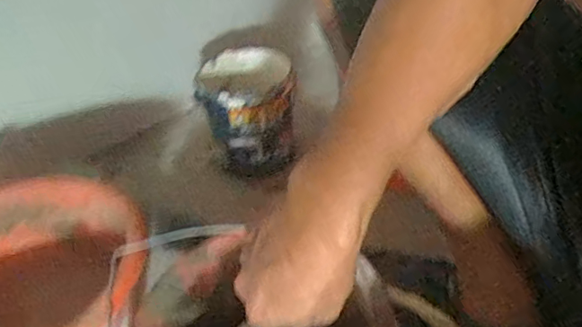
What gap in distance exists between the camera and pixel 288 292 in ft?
1.19

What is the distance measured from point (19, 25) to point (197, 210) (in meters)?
0.45

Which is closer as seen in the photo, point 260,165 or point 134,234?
point 134,234

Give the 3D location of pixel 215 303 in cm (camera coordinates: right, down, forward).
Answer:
(-7.9, 14.5, 53.7)

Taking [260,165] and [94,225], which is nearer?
[94,225]

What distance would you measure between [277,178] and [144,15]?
0.39 m

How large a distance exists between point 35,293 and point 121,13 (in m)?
0.50

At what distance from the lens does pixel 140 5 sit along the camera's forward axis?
2.985 feet

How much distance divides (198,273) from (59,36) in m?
0.64

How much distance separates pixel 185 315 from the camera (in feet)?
1.71

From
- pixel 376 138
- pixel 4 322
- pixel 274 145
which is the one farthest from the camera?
pixel 274 145

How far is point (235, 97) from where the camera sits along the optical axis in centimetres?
79.3

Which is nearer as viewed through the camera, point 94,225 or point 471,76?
point 471,76

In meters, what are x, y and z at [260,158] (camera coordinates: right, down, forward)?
(-0.051, -0.008, 0.875)

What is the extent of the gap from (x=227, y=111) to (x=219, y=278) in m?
0.32

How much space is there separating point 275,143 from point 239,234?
0.35 m

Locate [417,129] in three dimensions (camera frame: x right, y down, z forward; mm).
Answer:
(87, -23, 358)

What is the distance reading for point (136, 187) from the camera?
88.8cm

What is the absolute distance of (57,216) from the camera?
62.6 centimetres

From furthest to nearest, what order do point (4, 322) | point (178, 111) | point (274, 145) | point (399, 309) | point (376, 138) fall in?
point (178, 111) → point (274, 145) → point (4, 322) → point (399, 309) → point (376, 138)

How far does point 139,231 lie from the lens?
669 millimetres

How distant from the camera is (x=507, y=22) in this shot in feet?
1.15

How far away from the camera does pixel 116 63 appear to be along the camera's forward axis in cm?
111.2
